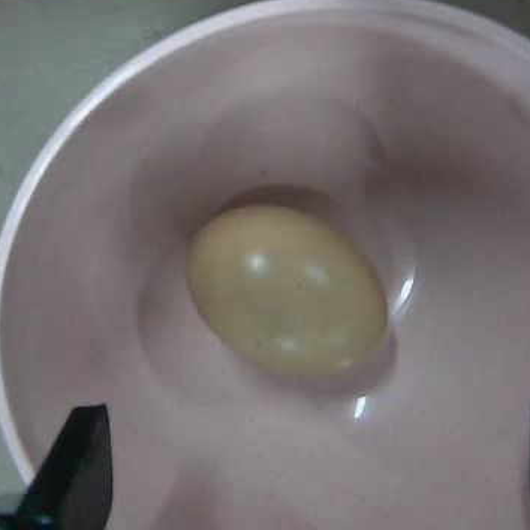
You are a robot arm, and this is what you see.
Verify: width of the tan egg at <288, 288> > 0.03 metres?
yep
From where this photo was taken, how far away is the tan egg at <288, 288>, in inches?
Somewhere near 7.1 inches.
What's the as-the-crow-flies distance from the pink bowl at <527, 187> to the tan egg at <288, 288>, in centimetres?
Close to 6.6 centimetres.
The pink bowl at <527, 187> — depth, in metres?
Looks like 0.177 metres.
